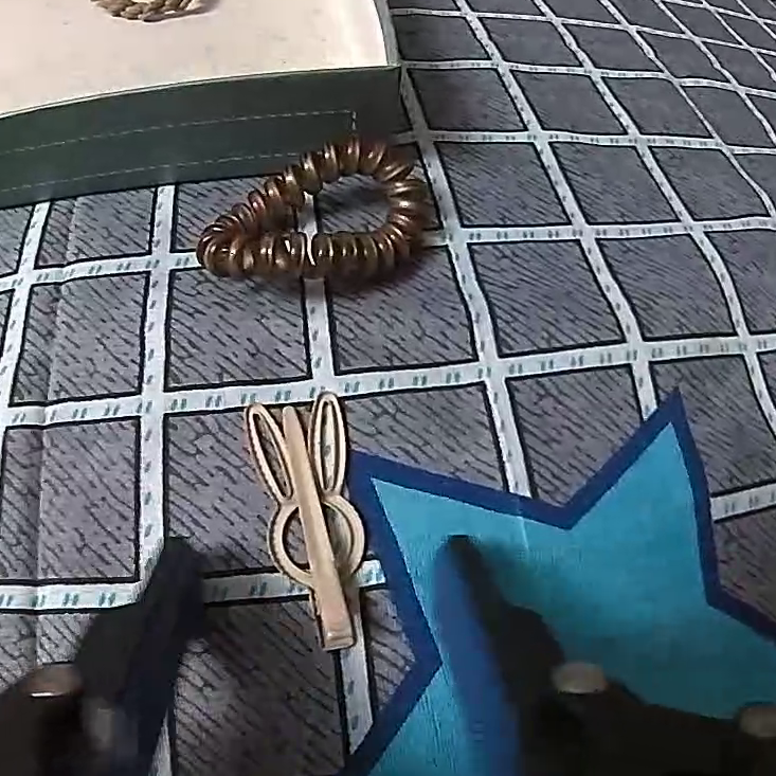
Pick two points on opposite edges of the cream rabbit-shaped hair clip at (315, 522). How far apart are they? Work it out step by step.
Actual size ≈ 1.9 cm
Endpoints: (269, 531), (358, 515)
Size in the image = √((358 − 269)² + (531 − 515)²) = 90 px
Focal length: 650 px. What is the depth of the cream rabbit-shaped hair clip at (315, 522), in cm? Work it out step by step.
Depth = focal length × actual size / size in the image = 650 × 1.9 / 90 = 13.7 cm
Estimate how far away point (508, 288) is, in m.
0.16
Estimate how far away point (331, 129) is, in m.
0.17
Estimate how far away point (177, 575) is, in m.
0.11
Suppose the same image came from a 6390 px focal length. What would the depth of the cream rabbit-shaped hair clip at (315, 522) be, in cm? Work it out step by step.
Depth = focal length × actual size / size in the image = 6390 × 1.9 / 90 = 134.9 cm
